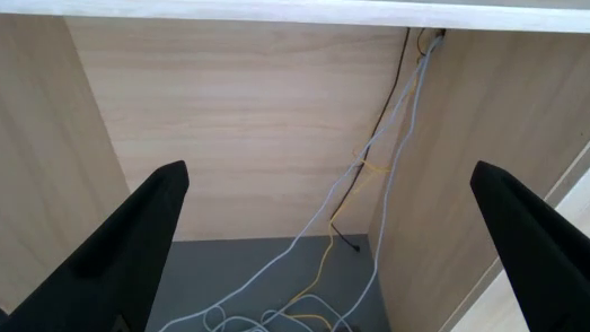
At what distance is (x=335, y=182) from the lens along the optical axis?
1.08 metres

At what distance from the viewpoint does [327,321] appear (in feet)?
3.43

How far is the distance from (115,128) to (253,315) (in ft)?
2.00

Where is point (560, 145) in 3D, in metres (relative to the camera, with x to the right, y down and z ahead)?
(0.333, -0.026, 0.471)

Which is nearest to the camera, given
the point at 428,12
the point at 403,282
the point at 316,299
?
the point at 428,12

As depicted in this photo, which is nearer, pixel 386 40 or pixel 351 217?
pixel 386 40

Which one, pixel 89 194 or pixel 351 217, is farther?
pixel 351 217

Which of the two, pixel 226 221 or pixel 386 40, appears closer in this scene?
pixel 386 40

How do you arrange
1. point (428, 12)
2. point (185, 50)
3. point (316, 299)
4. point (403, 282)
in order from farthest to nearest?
point (316, 299)
point (403, 282)
point (185, 50)
point (428, 12)

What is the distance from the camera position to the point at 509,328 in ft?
2.41

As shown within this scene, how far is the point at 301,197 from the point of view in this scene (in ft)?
3.64

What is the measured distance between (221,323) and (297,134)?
0.56m

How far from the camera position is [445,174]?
748 mm

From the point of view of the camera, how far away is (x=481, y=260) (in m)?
0.63

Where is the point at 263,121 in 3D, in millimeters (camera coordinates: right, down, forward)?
(-76, -104, 926)

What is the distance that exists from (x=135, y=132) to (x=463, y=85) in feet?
2.37

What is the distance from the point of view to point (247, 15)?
0.28m

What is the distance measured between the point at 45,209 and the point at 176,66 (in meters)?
0.37

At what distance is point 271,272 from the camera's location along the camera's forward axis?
44.76 inches

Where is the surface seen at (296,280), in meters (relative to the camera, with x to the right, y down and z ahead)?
(0.003, 0.347, 1.122)

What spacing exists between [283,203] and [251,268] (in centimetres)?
22.4

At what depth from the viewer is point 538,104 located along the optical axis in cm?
51.1

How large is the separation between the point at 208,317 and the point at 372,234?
0.55 meters
